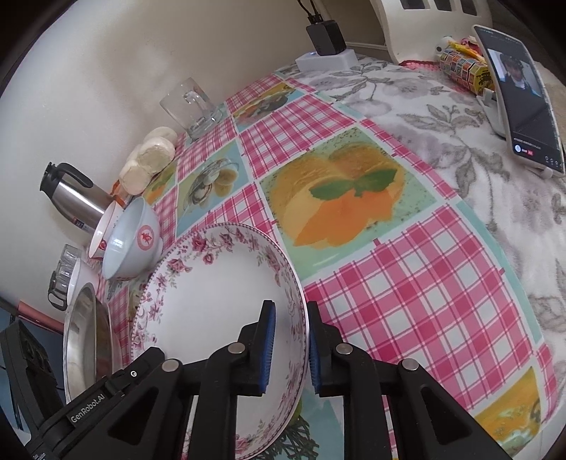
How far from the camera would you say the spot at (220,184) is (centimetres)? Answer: Somewhere near 24.3 centimetres.
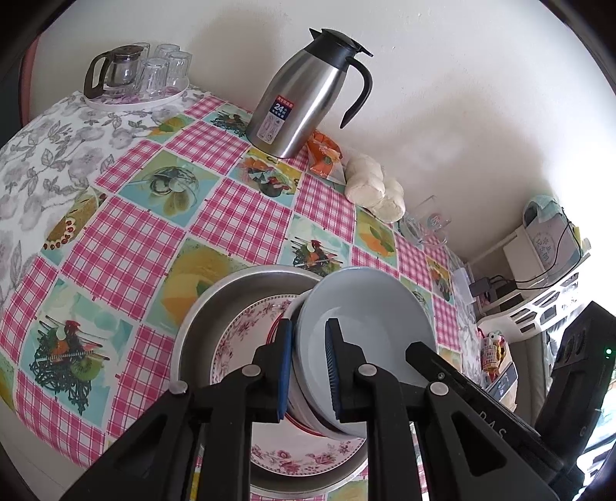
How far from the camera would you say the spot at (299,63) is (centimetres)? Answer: Somewhere near 29.1 centimetres.
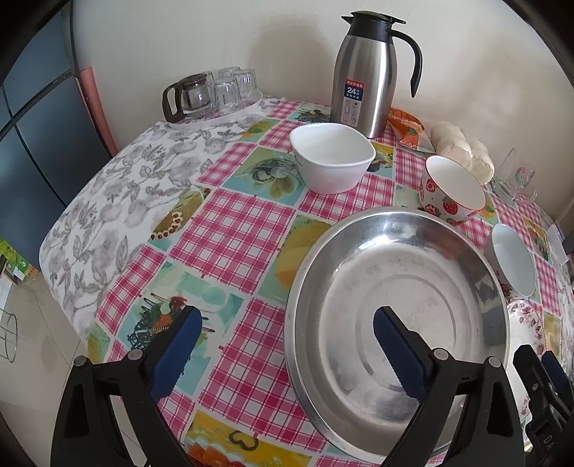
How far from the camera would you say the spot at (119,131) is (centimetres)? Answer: Somewhere near 91.2 centimetres.
